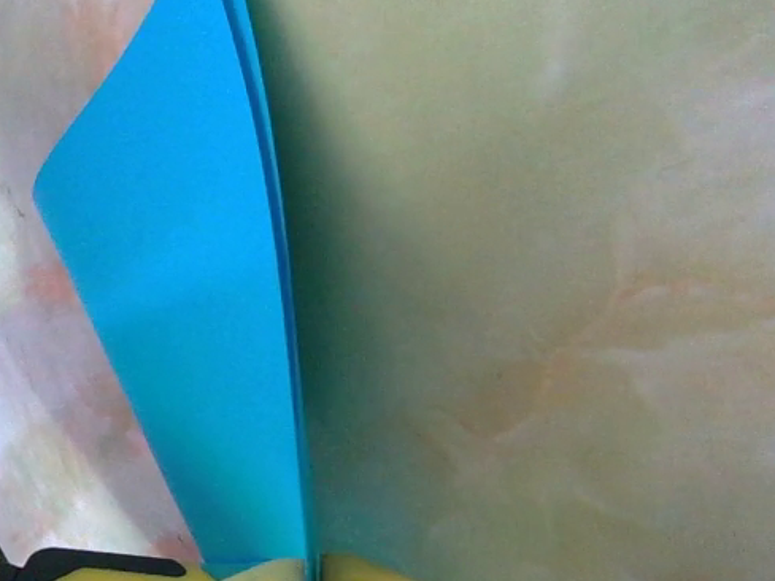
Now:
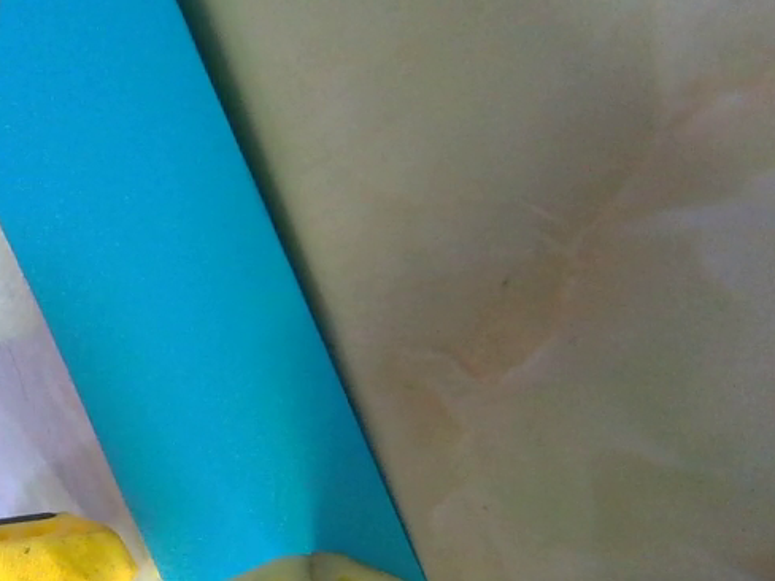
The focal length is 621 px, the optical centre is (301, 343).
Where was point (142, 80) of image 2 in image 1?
[199, 156]
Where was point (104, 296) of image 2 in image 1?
[137, 317]
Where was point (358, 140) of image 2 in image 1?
[392, 250]
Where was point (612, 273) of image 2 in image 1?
[576, 382]
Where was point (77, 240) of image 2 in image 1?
[113, 266]
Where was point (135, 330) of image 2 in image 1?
[167, 351]
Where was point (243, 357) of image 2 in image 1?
[274, 390]
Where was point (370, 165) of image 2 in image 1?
[401, 270]
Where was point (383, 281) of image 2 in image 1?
[404, 355]
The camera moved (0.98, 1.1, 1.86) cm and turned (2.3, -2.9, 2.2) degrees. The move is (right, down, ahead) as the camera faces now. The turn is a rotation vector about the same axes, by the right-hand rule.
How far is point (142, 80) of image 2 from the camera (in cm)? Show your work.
Same point in image 1: (199, 156)
Lens distortion: small
Without the rotation = (199, 156) rotated by (-2.3, 2.9, -2.2) degrees = (225, 187)
Parallax in y = 187 - 80 = 107 px
Pixels from centre = 187 - 343 = -156 px
Depth = (focal length * move down - pixels from centre * move ahead) / parallax = (621 * 1.1 - (-156) * 1.86) / 107 = (683.1 - (-290.16)) / 107 = 973.26 / 107 = 9.1 cm
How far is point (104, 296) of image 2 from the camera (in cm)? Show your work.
Same point in image 1: (137, 317)
Lens distortion: small
Without the rotation = (137, 317) rotated by (-2.3, 2.9, -2.2) degrees = (170, 348)
Parallax in x = 170 - 104 = 66 px
Pixels from centre = 170 - 301 = -131 px
Depth = (focal length * move right - pixels from centre * move ahead) / parallax = (621 * 0.98 - (-131) * 1.86) / 66 = (608.58 - (-243.66)) / 66 = 852.24 / 66 = 12.9 cm
